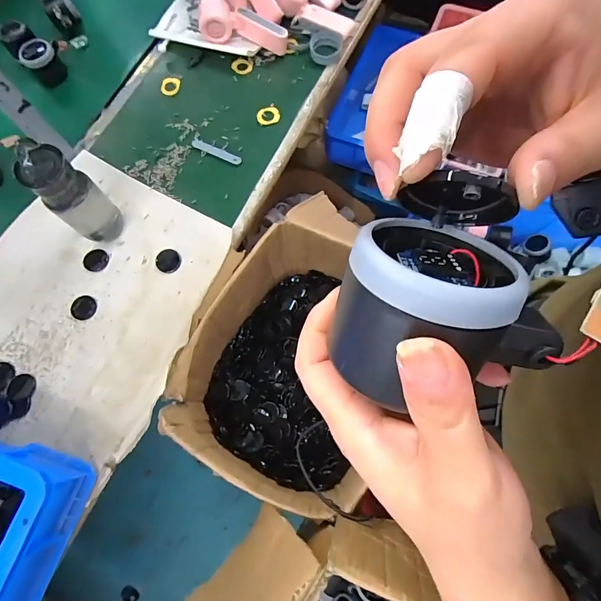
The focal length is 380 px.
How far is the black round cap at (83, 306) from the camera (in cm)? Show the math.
Opposite edges: (70, 308), (97, 308)
Physical size ≈ 4.1 cm
Apparent size = 97 - 70 = 27 px
Depth = focal length × physical size / apparent size = 380 × 4.1 / 27 = 57.7 cm
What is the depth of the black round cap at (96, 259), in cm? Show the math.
Opposite edges: (82, 261), (109, 261)
Physical size ≈ 4.1 cm
Apparent size = 109 - 82 = 27 px
Depth = focal length × physical size / apparent size = 380 × 4.1 / 27 = 57.7 cm
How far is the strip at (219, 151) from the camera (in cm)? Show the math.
Opposite edges: (191, 141), (241, 162)
Physical size ≈ 9.4 cm
Apparent size = √((241 - 191)² + (162 - 141)²) = 54 px
Depth = focal length × physical size / apparent size = 380 × 9.4 / 54 = 66.1 cm
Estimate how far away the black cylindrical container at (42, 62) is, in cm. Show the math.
Opposite edges: (25, 42), (64, 81)
Physical size ≈ 10.4 cm
Apparent size = √((64 - 25)² + (81 - 42)²) = 55 px
Depth = focal length × physical size / apparent size = 380 × 10.4 / 55 = 71.9 cm
